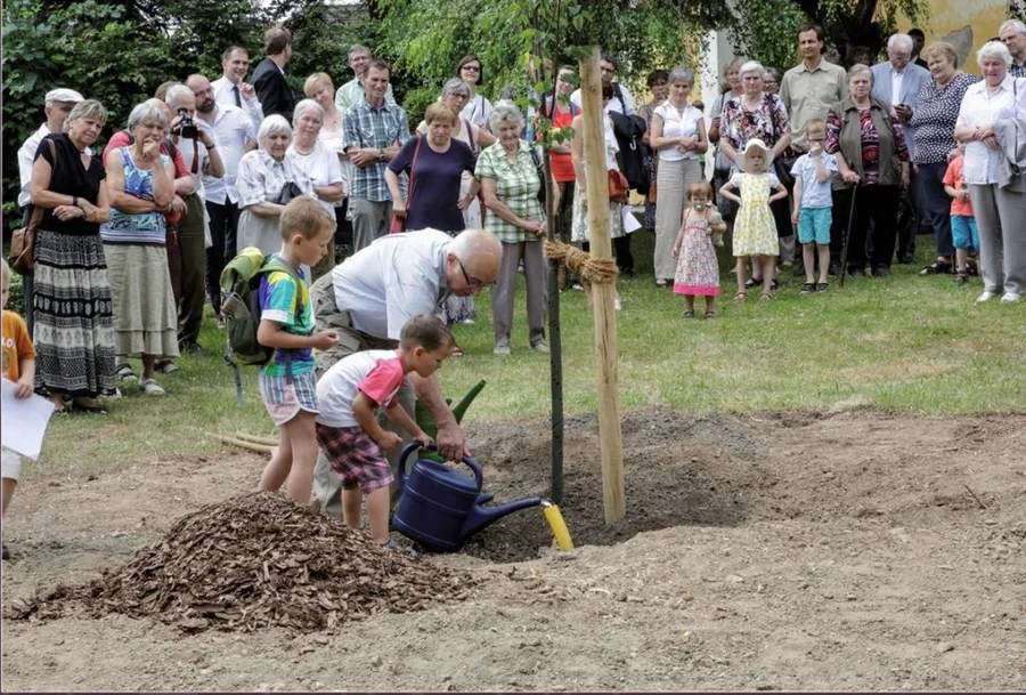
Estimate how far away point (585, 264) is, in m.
6.98
